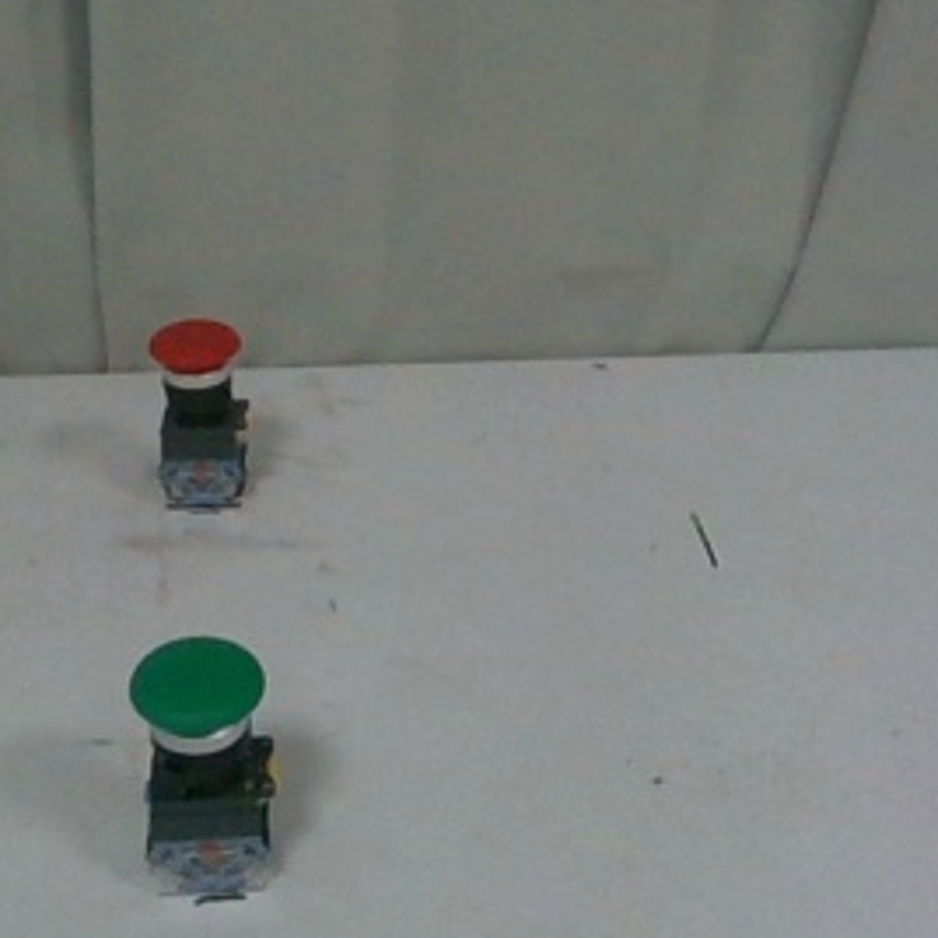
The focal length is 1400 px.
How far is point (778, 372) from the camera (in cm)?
69.6
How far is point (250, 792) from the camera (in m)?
0.410
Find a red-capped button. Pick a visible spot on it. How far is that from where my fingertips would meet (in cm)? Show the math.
Where the fingertips would meet: pixel (403, 761), depth ~ 10.0 cm
Red-capped button: pixel (194, 344), depth ~ 57.7 cm
Ahead = object depth - fingertip depth = 57.7 - 10.0 = 47.7 cm
Right of the fingertips ~ -4.9 cm
Down from the fingertips ~ -6.5 cm
Straight-line distance = sqrt(ahead**2 + right**2 + down**2) = sqrt(47.7**2 + (-4.9)**2 + (-6.5)**2) = 48.4 cm
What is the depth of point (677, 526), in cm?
58.6
